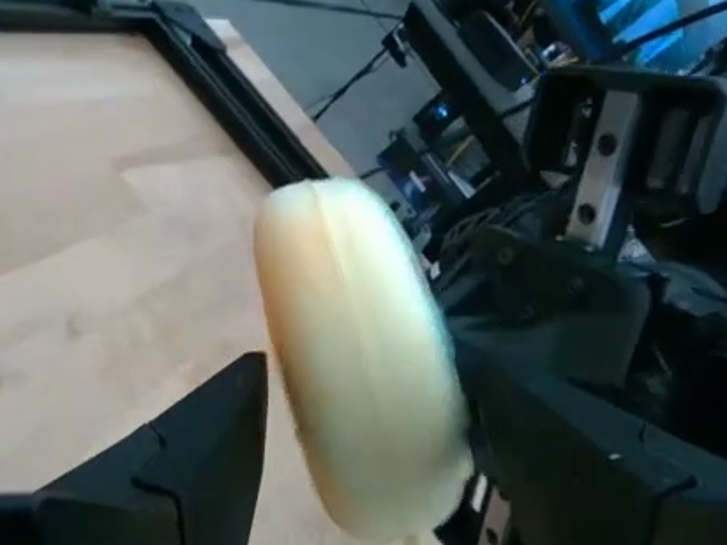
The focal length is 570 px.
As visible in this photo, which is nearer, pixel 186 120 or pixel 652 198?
pixel 652 198

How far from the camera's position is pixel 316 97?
3.06 meters

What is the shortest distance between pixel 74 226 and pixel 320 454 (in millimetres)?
284

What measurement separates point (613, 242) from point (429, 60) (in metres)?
0.84

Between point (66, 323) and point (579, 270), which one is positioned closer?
point (579, 270)

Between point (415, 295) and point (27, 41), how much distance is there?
15.91 inches

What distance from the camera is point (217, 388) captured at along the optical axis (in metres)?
0.09

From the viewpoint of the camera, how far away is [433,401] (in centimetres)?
9.6

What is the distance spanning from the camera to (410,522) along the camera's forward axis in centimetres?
9.8

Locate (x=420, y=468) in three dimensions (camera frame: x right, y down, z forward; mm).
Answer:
(9, 33, 96)

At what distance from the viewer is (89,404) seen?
0.27m

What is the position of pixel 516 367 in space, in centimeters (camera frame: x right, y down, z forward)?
(2.6, 1.6, 10.0)

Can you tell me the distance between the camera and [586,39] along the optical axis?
3.158ft

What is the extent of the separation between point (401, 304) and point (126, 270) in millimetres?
280

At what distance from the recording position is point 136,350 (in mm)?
307

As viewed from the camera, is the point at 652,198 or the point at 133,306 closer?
the point at 652,198

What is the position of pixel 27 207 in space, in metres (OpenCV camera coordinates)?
(-0.188, -0.036, 0.304)

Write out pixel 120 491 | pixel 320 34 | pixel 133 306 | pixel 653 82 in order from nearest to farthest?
1. pixel 120 491
2. pixel 653 82
3. pixel 133 306
4. pixel 320 34

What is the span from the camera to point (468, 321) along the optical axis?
167 millimetres

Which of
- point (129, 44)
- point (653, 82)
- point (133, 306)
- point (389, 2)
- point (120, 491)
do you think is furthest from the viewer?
point (389, 2)

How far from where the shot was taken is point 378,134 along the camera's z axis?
343.0cm

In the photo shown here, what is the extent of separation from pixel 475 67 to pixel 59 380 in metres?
0.80
